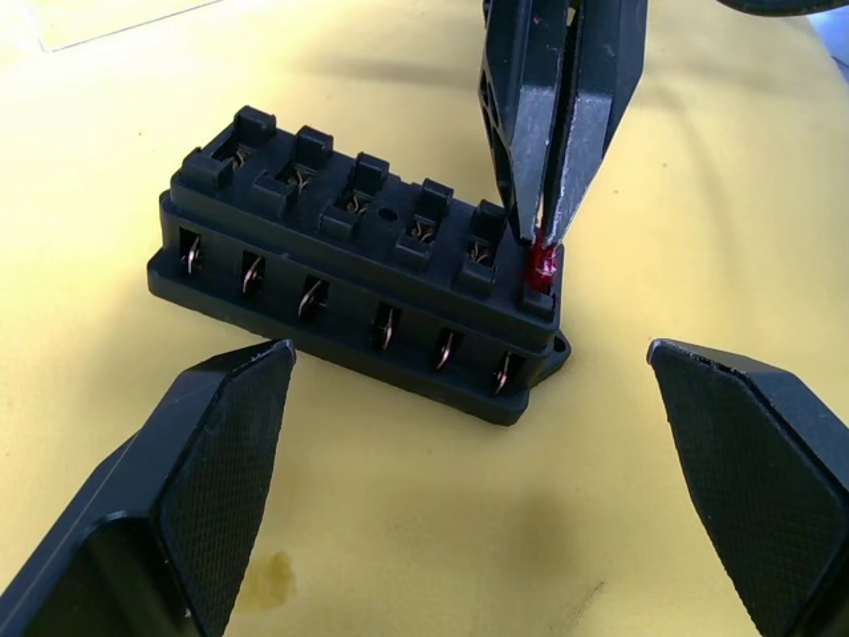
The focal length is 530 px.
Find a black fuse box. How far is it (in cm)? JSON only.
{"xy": [299, 242], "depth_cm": 11.9}
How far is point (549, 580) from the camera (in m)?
0.108
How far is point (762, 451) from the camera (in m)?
0.068
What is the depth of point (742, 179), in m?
0.186
